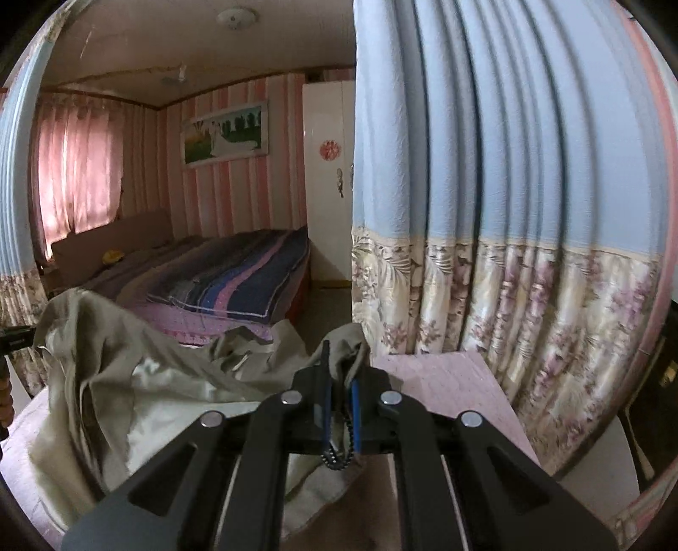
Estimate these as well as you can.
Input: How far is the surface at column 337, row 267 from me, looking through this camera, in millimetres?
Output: Around 2669 millimetres.
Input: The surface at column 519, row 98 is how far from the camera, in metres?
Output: Around 0.310 metres.
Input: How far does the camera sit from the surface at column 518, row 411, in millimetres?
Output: Around 500 millimetres.
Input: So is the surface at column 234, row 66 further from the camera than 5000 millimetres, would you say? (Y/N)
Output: N.
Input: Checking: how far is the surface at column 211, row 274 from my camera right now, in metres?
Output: Around 1.632 metres.
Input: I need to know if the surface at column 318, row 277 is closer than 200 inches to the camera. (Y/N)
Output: Y.
